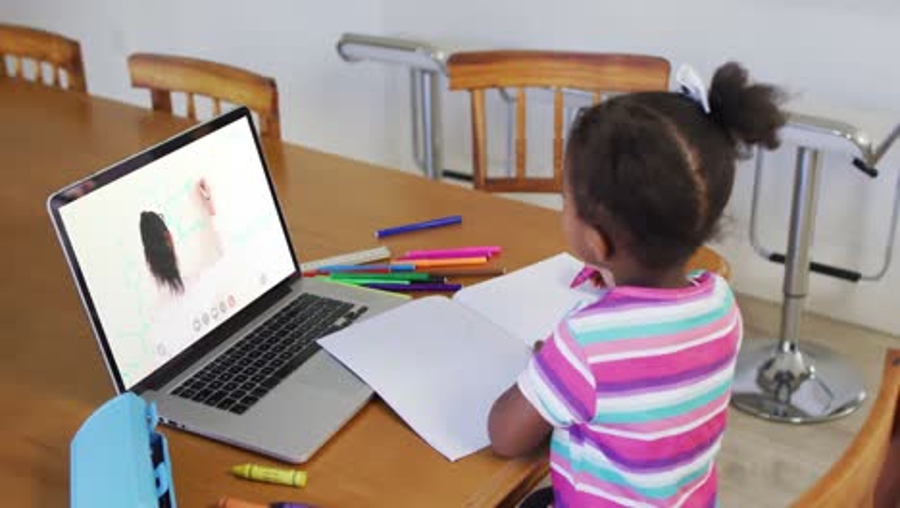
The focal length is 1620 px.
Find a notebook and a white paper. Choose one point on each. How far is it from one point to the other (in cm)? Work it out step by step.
Notebook: at (210, 293), depth ≈ 195.2 cm
White paper: at (435, 368), depth ≈ 190.6 cm
Gap across the image ≈ 28.6 cm
Depth gap = 195.2 - 190.6 = 4.6 cm
Straight-line distance = √(gap across the image² + depth gap²) = √(28.6² + 4.6²) = 29.0 cm
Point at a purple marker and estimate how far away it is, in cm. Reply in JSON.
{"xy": [414, 287], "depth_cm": 210.5}
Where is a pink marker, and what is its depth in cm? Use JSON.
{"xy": [452, 253], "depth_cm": 217.4}
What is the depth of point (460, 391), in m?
1.86
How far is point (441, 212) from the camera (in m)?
2.33
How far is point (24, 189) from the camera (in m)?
2.47
